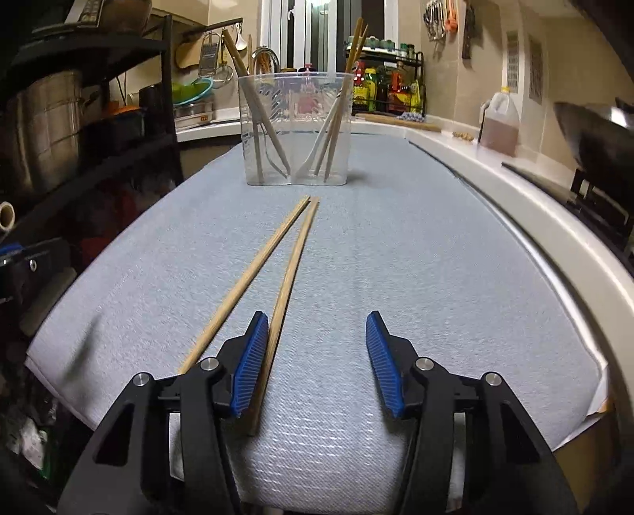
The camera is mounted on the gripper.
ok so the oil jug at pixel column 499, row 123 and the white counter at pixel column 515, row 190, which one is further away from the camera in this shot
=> oil jug
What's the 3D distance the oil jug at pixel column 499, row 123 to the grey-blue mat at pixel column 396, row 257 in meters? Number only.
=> 0.779
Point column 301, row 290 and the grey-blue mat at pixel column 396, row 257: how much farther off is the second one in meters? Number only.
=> 0.030
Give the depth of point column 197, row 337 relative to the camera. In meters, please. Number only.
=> 0.124
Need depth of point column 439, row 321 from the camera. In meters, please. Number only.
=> 0.137
